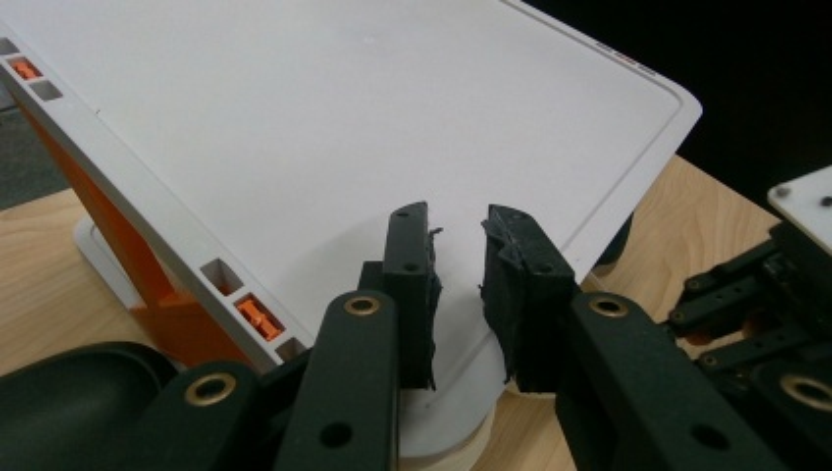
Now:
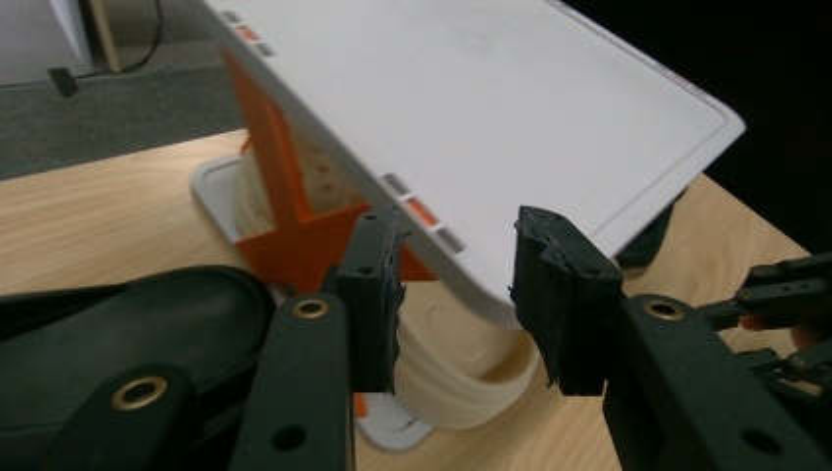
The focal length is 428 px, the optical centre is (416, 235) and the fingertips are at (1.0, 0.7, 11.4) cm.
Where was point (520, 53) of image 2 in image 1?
[432, 49]
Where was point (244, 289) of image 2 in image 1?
[135, 370]
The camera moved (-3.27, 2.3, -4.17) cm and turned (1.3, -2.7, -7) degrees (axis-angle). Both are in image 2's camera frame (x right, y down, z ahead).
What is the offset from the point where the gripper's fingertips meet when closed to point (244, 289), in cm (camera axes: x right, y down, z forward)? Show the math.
Same point in image 1: (135, 370)
Lens distortion: small
Without the rotation = (135, 370) rotated by (-1.3, 2.7, 7) degrees = (147, 343)
Shift in x = 147 - 244 = -97 px
Pixels from centre = 147 - 416 = -269 px
Depth = (focal length × move right - pixels from centre × move ahead) / shift = (428 × (-3.27) - (-269) × (-4.17)) / (-97) = (-1399.56 - 1121.73) / (-97) = -2521.29 / (-97) = 26.0 cm
Right of the camera = (x - centre x) × depth / focal length = (244 - 416) × 26.0 / 428 = -10.4 cm
Down from the camera = (y - centre y) × depth / focal length = (289 - 235) × 26.0 / 428 = 3.3 cm
Offset = (right, down, depth) - fingertips = (-10.4, 3.3, 26.0) - (1.0, 0.7, 11.4) = (-11.4, 2.6, 14.6) cm
Between the fingers? no
